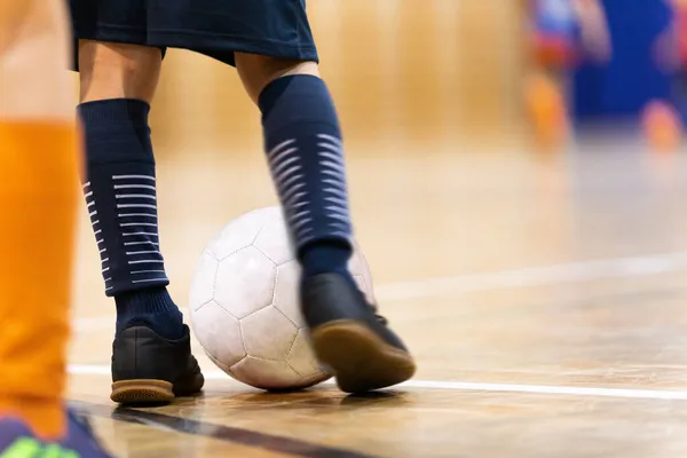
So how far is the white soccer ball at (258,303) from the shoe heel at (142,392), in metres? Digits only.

0.19

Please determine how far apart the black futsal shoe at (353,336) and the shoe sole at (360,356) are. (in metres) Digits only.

0.04

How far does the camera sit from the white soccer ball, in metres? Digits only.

2.20

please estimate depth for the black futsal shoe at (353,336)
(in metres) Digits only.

1.91

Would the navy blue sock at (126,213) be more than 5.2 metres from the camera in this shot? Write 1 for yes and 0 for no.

0

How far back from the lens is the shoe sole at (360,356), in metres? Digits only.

1.94

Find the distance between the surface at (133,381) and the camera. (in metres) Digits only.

2.09

